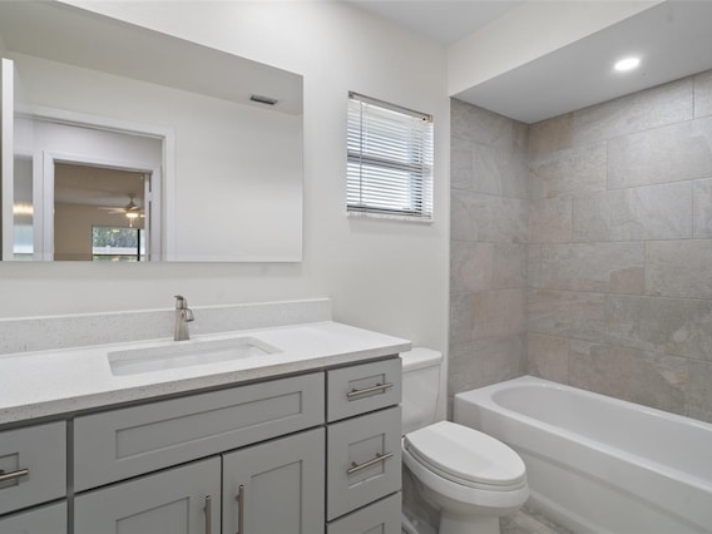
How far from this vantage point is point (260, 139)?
1.70 meters

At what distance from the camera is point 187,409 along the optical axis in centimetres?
97

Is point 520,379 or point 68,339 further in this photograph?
point 520,379

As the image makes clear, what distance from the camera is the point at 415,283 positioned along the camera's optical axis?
2.22 m

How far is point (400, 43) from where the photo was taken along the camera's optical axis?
7.04ft

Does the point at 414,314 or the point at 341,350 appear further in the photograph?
the point at 414,314

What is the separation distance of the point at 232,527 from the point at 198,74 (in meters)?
1.54

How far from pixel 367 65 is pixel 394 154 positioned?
46 cm

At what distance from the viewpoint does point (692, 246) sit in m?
2.01

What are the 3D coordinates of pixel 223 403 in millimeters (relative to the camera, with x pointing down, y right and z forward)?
(344, -333, 1015)

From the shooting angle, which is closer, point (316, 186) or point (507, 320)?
point (316, 186)

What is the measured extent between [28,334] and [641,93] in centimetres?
305

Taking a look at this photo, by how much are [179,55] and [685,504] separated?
2597 millimetres

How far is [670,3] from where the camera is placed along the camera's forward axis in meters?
1.43

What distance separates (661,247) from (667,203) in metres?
0.24

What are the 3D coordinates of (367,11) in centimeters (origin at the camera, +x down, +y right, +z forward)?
(-129, 6, 201)

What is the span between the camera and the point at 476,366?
2.52 meters

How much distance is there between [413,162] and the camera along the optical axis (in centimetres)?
223

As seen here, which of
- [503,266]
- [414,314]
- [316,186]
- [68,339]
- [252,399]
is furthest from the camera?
[503,266]

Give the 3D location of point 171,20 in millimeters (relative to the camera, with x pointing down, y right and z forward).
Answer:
(-916, -686, 1501)

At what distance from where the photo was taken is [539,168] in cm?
275

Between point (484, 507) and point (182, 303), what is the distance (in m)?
1.33

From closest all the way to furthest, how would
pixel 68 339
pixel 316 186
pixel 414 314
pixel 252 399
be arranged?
1. pixel 252 399
2. pixel 68 339
3. pixel 316 186
4. pixel 414 314
